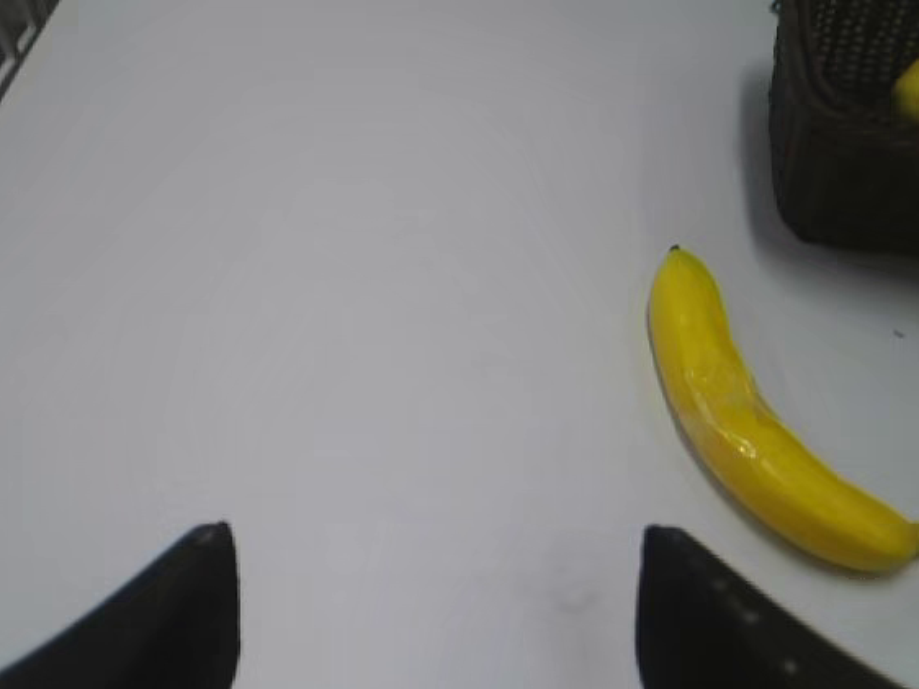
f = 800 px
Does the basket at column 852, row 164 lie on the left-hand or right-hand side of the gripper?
Right
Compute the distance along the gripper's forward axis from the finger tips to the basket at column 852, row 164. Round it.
13 inches
